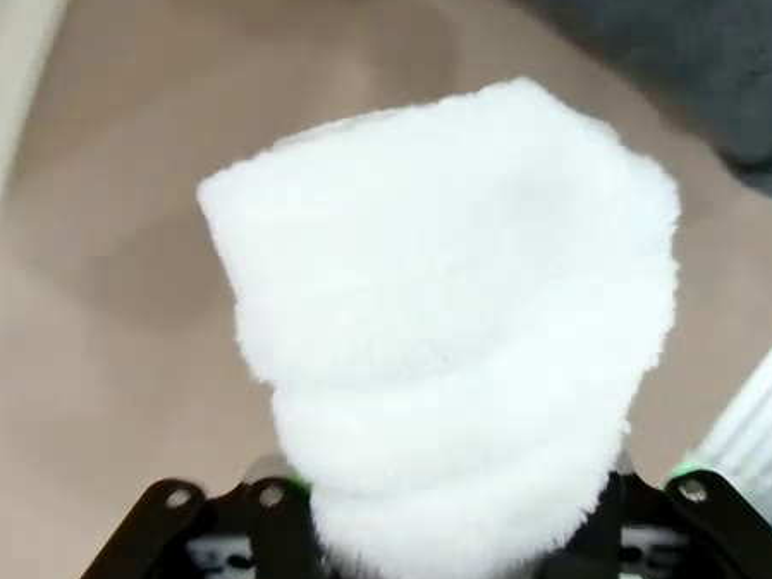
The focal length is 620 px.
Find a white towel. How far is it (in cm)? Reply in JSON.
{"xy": [451, 267], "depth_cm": 8.4}
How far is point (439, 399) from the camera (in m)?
0.087
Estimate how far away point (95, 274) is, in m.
0.210
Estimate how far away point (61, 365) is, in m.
0.222
